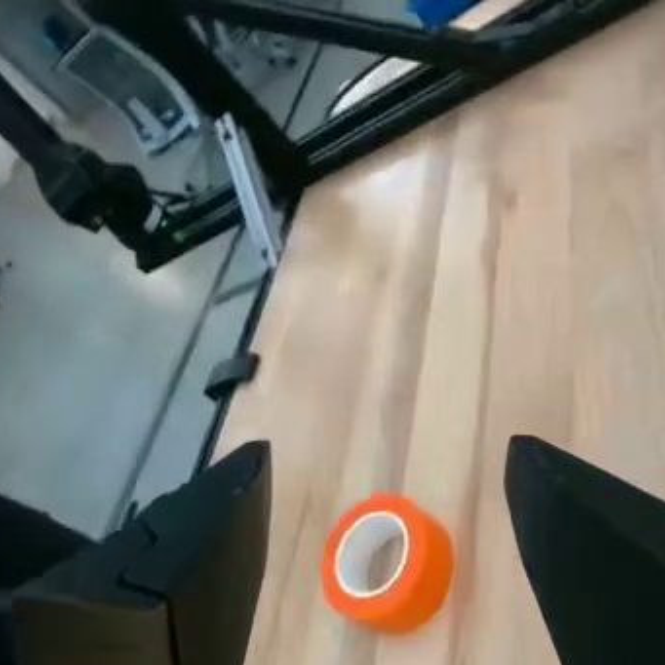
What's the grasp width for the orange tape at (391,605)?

6.4 cm

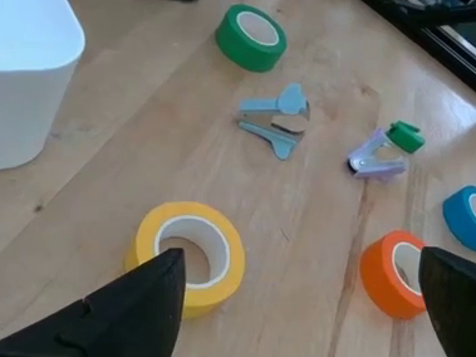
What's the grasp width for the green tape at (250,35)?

5.8 cm

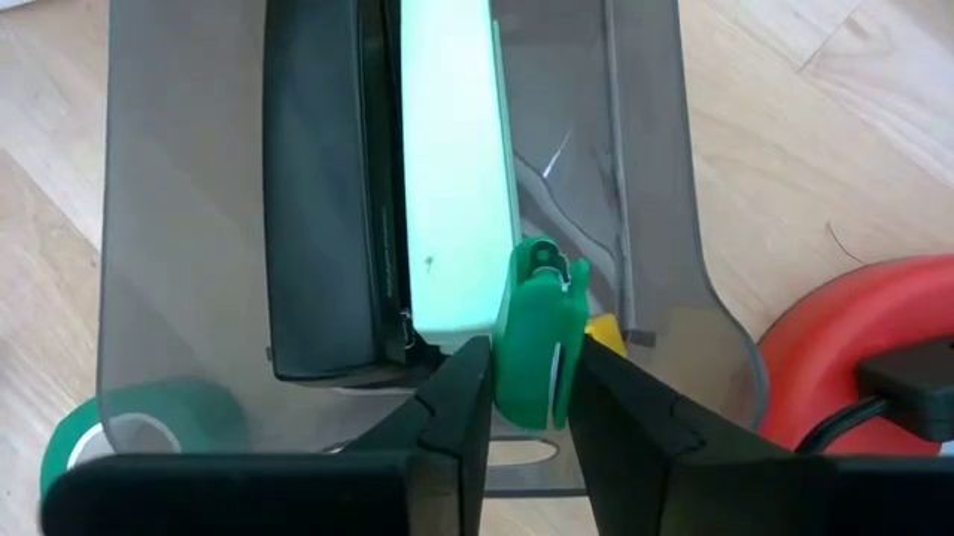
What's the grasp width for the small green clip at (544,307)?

1.6 cm

